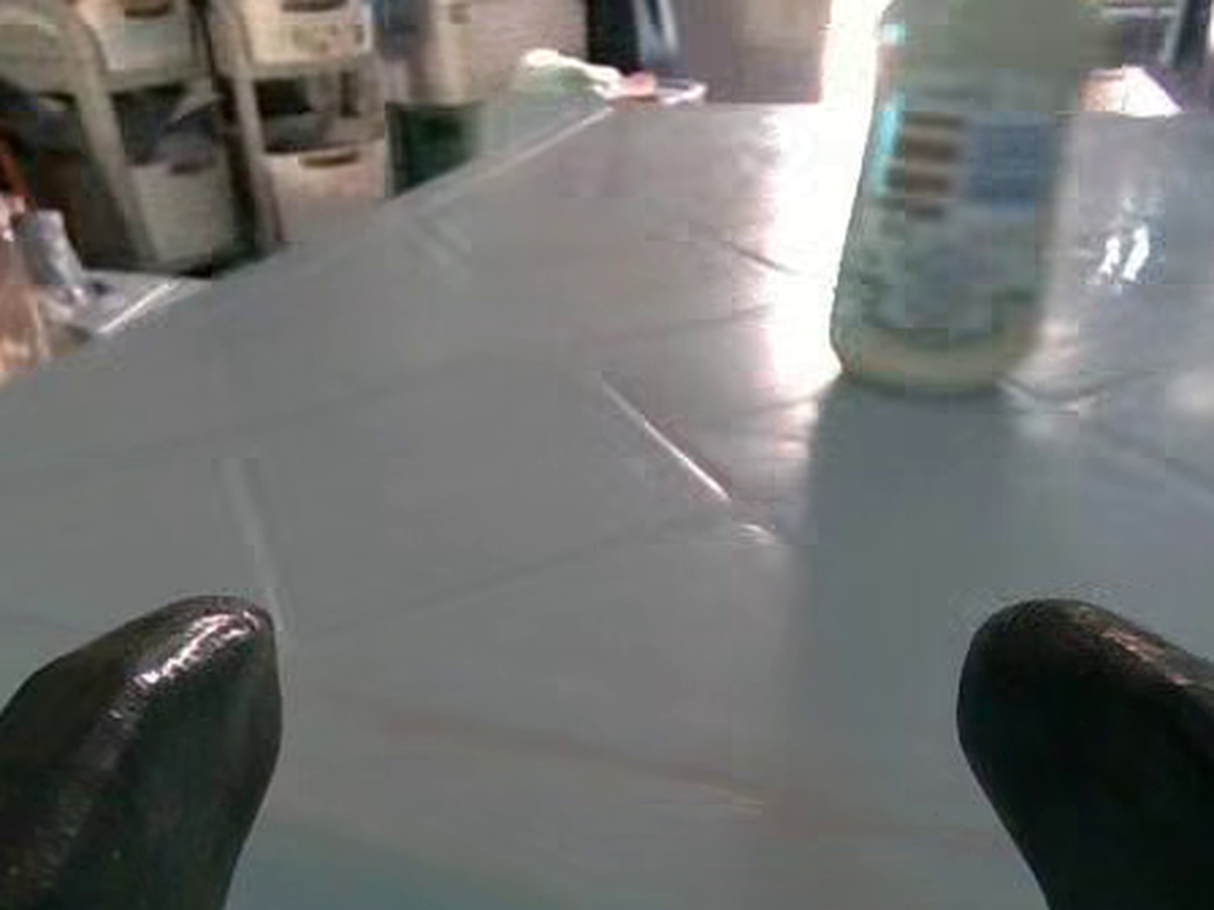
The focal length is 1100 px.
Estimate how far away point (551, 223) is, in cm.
52.5
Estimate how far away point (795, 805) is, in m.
0.192
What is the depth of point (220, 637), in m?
0.091
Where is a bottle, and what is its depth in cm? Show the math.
Location: (982, 39)
Endpoints: (869, 143), (1061, 175)
Size in the image = sqrt((1061 - 869)^2 + (175 - 143)^2) = 195 px
Real size: about 4.9 cm
Depth = focal length * real size / size in the image = 1100 * 4.9 / 195 = 27.6 cm
